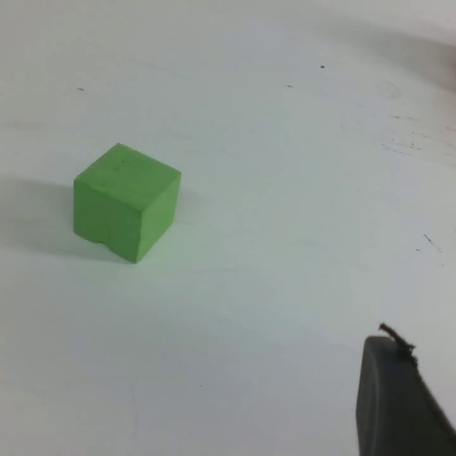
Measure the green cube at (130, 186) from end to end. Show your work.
Physical span ~ 4.7 cm
Endpoints: (102, 244), (146, 155)
Apparent span = sqrt((146 - 102)**2 + (244 - 155)**2) = 99 px
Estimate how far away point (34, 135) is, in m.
0.321
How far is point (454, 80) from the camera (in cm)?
47.6
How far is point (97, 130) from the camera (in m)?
0.336
